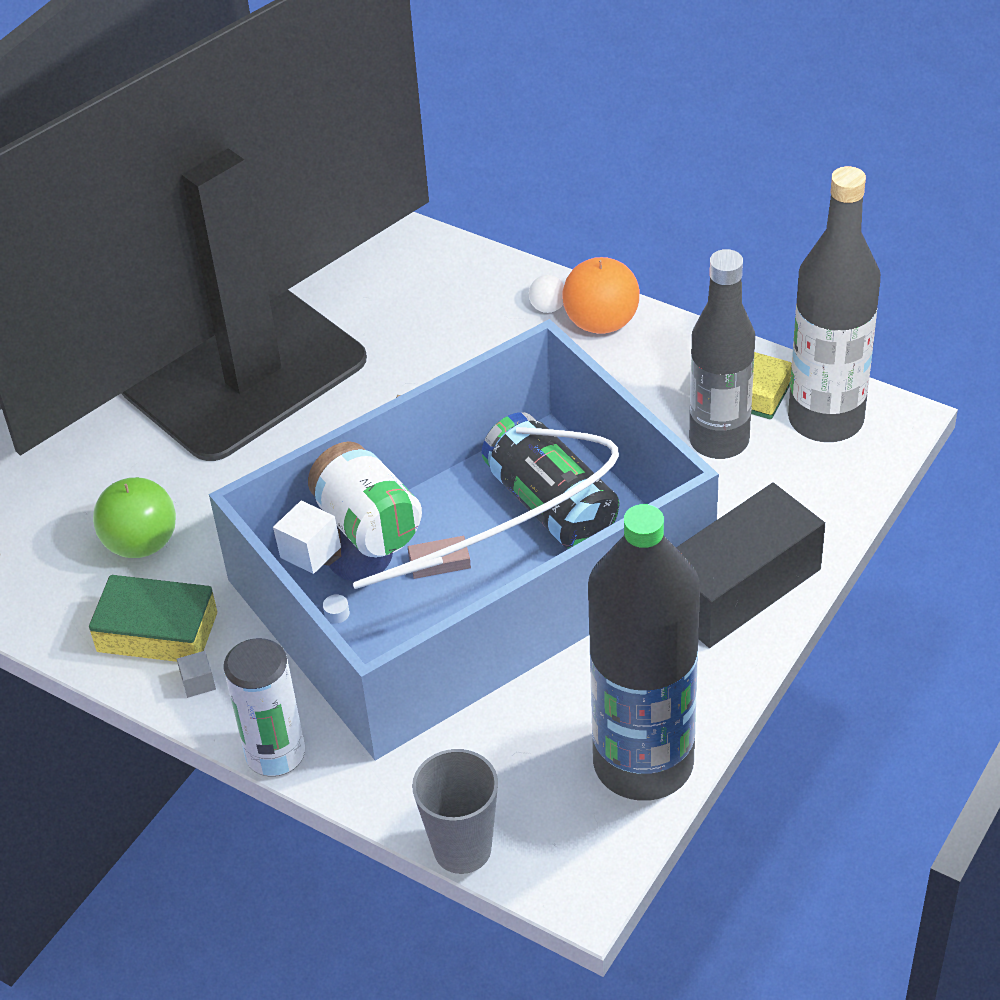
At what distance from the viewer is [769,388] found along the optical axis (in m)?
2.040

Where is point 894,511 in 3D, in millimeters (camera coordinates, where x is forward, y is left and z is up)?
(1978, -379, -11)

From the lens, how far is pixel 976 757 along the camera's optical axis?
2722mm

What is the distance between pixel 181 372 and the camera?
2132mm

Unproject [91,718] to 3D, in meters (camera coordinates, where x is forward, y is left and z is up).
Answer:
(2.496, 0.495, -0.265)

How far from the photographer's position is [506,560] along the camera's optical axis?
1.945 m

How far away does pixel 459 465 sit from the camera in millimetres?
2032

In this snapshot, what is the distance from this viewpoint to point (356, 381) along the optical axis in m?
2.124

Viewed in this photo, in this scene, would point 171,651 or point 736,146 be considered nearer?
point 171,651

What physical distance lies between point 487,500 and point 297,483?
0.197 metres

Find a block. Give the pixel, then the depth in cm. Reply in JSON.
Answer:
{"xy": [449, 561], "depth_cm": 192.7}

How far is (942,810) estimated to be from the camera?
8.758 feet

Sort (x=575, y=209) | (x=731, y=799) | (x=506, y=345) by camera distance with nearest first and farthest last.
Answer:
(x=506, y=345) → (x=731, y=799) → (x=575, y=209)

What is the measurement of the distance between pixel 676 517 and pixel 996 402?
145.6 centimetres

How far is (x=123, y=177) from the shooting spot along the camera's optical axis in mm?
1872

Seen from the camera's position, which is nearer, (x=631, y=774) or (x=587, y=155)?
(x=631, y=774)

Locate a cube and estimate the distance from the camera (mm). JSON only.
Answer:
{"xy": [307, 537], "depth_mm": 1816}

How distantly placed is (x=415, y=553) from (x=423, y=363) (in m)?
0.279

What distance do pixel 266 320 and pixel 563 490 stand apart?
0.377 m
